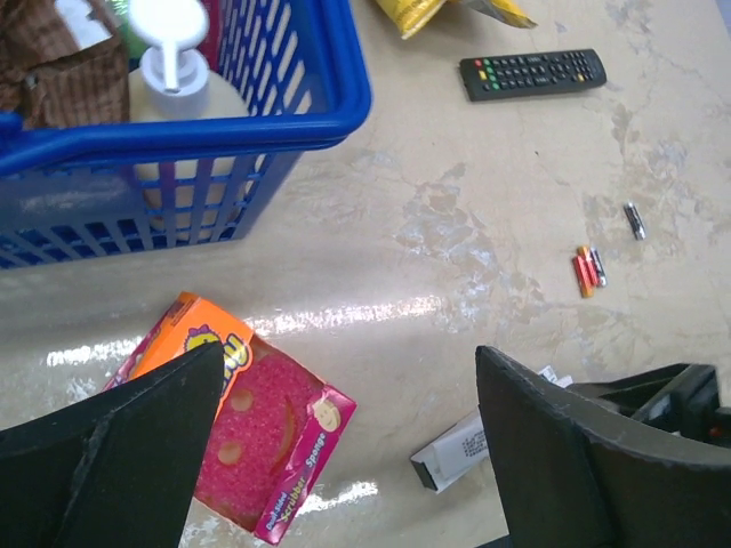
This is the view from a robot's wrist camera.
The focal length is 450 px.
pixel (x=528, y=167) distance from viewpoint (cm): 47.5
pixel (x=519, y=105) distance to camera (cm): 49.3
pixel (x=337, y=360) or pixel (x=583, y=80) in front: pixel (x=337, y=360)
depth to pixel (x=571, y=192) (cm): 48.6
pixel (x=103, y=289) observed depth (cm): 31.8
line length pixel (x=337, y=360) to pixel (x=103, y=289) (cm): 18.0
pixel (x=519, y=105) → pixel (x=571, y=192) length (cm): 11.3
